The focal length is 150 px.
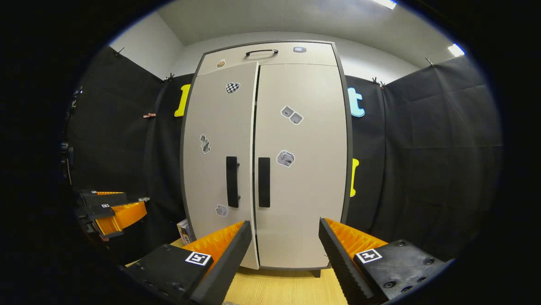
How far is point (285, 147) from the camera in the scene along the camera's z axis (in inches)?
13.99

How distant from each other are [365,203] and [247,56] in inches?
50.83

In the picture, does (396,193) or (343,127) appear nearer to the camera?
(343,127)

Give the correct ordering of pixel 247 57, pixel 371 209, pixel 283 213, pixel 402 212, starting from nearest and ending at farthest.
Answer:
1. pixel 283 213
2. pixel 247 57
3. pixel 402 212
4. pixel 371 209

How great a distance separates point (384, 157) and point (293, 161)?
1029 mm

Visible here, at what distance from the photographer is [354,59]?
125.1 centimetres

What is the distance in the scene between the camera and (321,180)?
346 millimetres

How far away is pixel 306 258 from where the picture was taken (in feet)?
1.141

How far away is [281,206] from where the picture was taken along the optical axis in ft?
1.155

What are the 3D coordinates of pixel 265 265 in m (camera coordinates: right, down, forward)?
(-0.026, 0.420, 0.360)

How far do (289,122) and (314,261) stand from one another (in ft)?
1.620

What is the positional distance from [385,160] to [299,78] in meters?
1.047

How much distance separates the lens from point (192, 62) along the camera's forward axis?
1.012 m

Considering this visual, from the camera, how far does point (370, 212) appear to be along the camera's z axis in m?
0.927

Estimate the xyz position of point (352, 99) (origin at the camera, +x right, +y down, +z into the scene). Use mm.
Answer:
(627, -470, 955)

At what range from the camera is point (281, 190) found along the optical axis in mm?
352

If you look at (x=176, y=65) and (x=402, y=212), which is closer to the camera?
(x=402, y=212)
